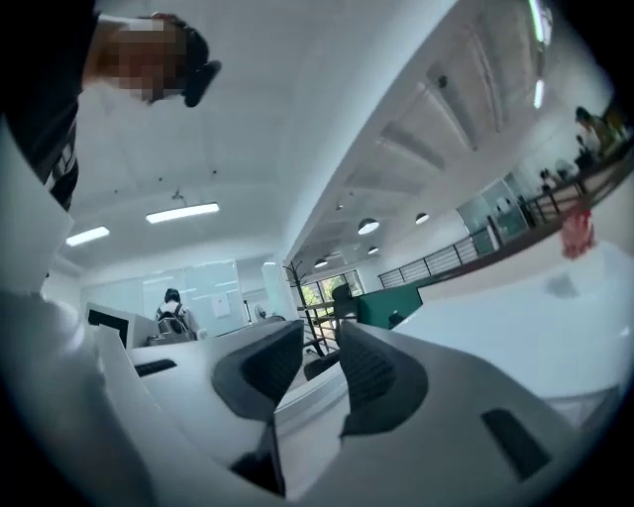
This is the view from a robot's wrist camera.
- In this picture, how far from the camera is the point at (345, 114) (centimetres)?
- 94.8 centimetres
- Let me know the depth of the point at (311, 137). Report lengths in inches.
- 56.1 inches
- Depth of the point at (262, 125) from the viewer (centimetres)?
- 163.0 centimetres
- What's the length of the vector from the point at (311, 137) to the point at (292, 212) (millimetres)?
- 1129 millimetres
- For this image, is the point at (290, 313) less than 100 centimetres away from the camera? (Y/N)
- N
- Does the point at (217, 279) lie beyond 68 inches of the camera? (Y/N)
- Y
